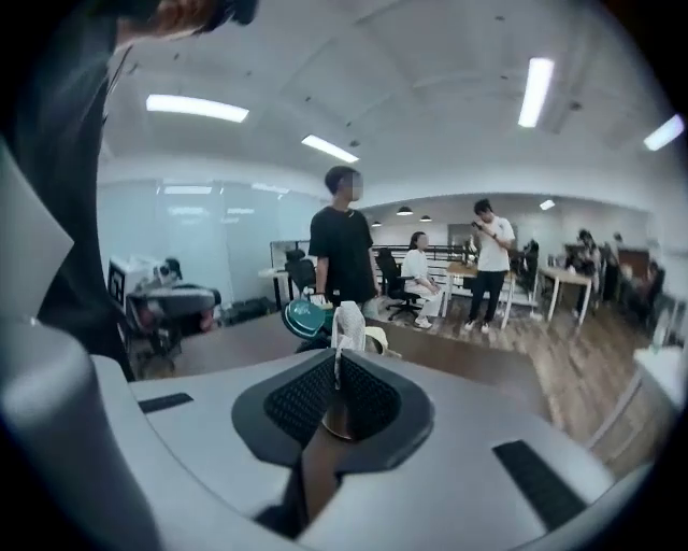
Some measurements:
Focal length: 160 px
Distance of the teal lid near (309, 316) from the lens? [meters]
0.304
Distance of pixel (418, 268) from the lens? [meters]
2.041
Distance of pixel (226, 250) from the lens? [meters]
2.525
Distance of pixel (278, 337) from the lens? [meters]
0.680
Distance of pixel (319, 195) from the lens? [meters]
4.016
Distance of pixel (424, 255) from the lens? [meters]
2.138
